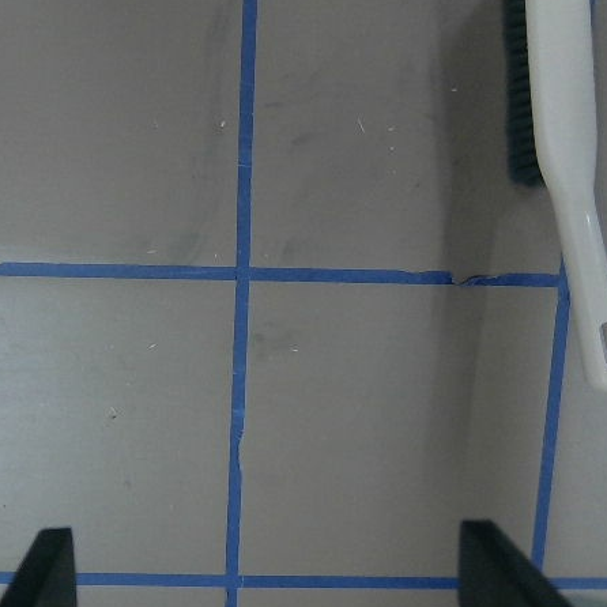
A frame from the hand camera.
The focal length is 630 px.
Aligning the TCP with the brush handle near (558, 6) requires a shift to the right.
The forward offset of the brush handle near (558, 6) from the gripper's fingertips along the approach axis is 0.256 m.
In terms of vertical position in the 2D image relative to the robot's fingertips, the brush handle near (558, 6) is further up.
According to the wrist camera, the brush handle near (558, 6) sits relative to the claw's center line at 0.222 m up.
